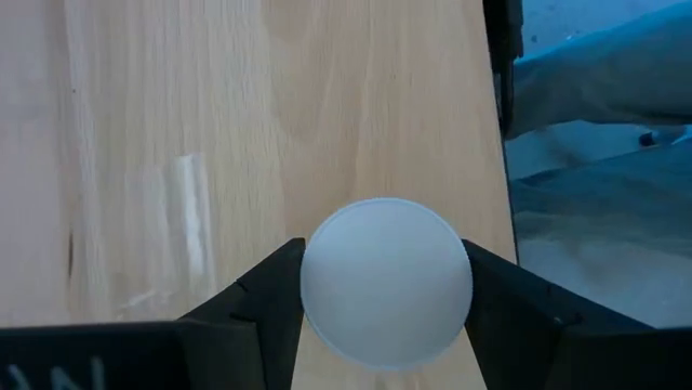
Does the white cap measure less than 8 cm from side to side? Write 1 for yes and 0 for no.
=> 1
